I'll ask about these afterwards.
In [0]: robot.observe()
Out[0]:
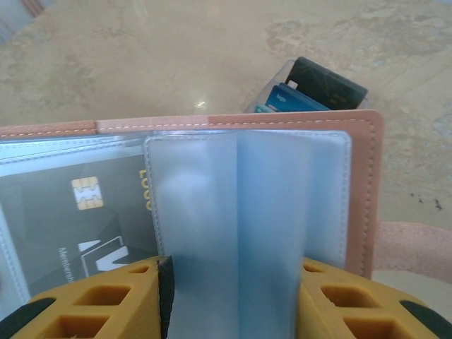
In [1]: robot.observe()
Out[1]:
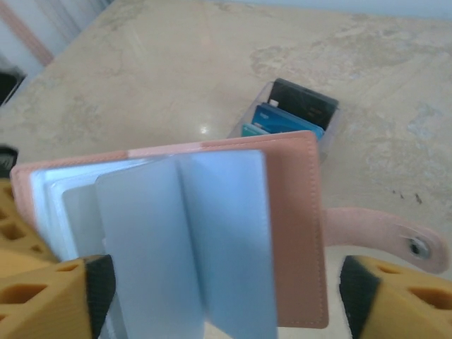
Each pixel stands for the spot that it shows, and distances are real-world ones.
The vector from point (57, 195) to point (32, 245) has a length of 0.033 m.
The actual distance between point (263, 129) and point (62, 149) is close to 0.350 m.
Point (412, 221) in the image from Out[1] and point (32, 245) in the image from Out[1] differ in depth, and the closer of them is point (32, 245) in the image from Out[1].
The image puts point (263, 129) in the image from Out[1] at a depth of 0.355 m.
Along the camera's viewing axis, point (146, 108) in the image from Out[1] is 0.484 m out.
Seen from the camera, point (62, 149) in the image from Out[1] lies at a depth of 0.477 m.
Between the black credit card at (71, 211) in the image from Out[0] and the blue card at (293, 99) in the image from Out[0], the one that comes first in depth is the black credit card.
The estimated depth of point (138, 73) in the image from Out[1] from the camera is 0.539 m.
